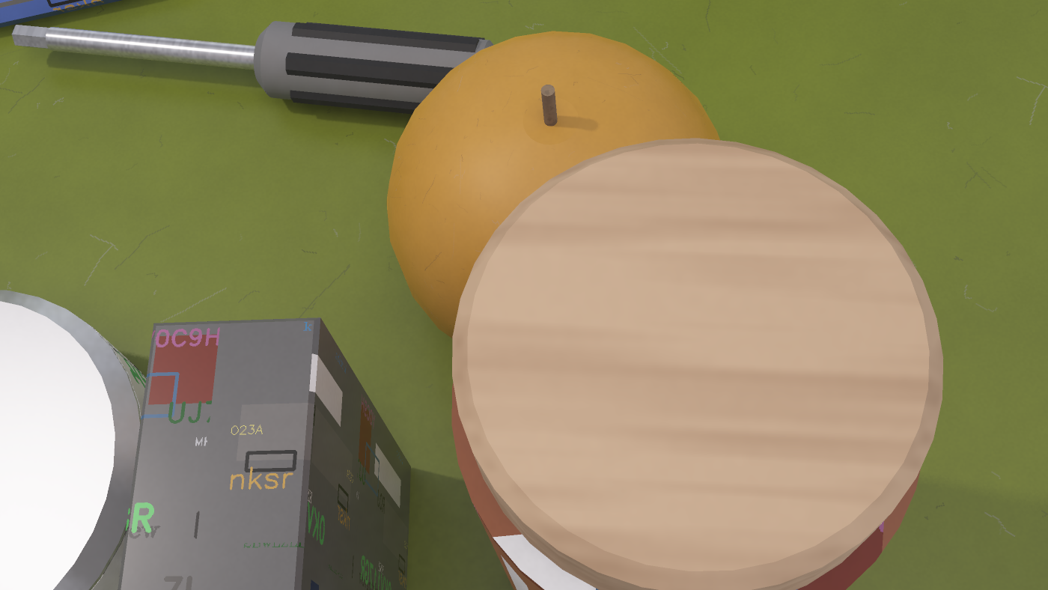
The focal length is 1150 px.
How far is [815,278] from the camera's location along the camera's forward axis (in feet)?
0.431

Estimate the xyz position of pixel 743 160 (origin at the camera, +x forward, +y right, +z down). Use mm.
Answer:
(138, 26, -16)

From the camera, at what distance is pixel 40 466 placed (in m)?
0.232

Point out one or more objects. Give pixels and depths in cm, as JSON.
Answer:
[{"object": "screwdriver", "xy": [297, 59], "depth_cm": 28.7}]

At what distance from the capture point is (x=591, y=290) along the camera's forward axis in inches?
5.23

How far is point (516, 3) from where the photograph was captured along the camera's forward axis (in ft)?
1.030

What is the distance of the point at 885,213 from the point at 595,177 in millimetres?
162

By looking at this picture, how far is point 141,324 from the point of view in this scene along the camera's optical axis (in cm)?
28.3

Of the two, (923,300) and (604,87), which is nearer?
(923,300)

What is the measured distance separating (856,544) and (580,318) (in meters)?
0.038

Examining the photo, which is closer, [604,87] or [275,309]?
[604,87]

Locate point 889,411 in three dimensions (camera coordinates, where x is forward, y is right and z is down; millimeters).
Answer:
(124, 40, 13)

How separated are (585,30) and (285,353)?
16.1cm

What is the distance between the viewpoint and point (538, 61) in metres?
0.226

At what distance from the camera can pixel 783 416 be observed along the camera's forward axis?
4.92 inches

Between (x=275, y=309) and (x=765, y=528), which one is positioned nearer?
(x=765, y=528)

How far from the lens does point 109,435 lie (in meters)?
0.234

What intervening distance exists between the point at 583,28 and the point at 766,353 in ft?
0.647
